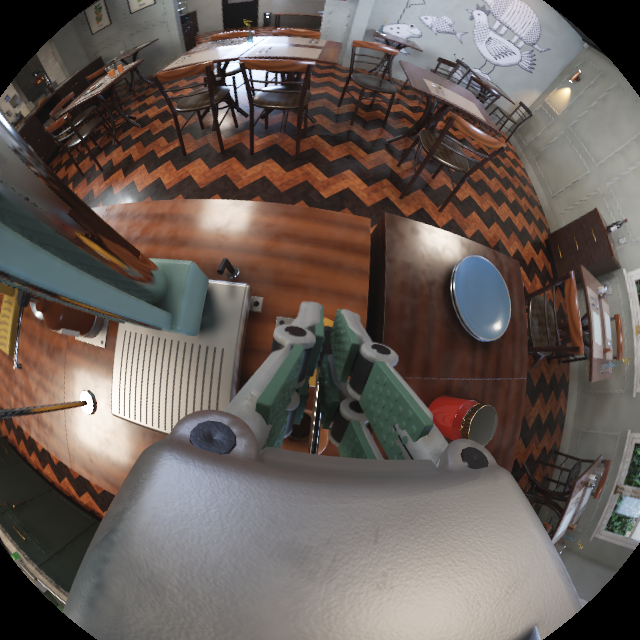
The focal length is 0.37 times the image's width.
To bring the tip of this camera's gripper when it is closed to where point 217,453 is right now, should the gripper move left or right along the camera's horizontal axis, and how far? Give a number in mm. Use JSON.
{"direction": "left", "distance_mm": 17}

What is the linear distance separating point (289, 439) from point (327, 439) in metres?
0.064

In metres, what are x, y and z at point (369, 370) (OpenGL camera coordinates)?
(0.019, -0.019, -0.086)

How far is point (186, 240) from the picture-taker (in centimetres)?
35.6

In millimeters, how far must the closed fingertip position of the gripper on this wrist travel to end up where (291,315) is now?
237

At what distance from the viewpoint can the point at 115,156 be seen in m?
1.290

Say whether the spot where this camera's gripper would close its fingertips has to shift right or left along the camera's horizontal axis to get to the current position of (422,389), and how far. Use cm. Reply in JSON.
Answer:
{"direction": "right", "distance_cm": 17.6}

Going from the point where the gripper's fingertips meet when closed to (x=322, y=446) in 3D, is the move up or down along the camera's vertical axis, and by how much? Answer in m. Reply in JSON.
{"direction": "down", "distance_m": 0.144}

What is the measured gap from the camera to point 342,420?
9.6 cm

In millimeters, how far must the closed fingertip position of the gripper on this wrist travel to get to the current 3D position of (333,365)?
10

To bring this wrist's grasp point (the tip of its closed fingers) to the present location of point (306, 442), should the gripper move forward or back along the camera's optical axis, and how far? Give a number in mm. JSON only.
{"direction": "forward", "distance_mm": 179}

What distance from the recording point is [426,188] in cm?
158.9

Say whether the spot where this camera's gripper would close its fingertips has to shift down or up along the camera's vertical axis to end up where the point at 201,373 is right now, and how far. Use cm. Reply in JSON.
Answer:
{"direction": "down", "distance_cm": 5.5}

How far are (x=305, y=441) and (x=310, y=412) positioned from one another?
68 mm

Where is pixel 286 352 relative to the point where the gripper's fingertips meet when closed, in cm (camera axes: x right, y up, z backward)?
(-1.1, 1.1, 5.5)

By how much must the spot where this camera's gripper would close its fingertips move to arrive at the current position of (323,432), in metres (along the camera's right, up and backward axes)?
(0.004, -0.129, -0.161)

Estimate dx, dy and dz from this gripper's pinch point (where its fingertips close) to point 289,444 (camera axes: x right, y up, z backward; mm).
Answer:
(-43, -152, -165)

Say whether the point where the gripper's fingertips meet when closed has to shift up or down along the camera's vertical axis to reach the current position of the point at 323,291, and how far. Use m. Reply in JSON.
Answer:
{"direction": "up", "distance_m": 0.066}

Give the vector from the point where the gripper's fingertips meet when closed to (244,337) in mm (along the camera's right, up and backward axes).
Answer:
(-111, -5, -205)
